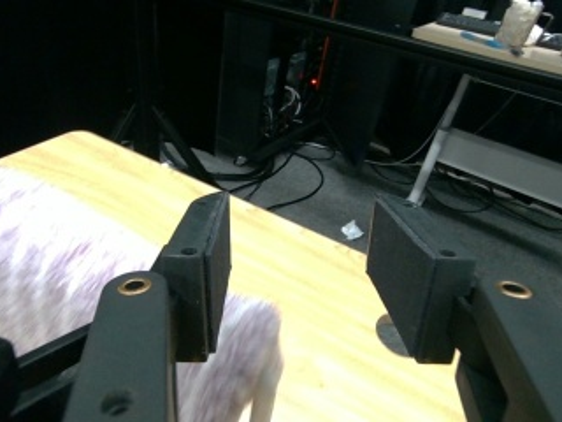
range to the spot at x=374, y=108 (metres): 1.44
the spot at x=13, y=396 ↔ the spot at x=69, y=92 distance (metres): 1.33
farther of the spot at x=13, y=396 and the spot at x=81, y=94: spot at x=81, y=94
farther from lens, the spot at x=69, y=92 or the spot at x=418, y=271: spot at x=69, y=92
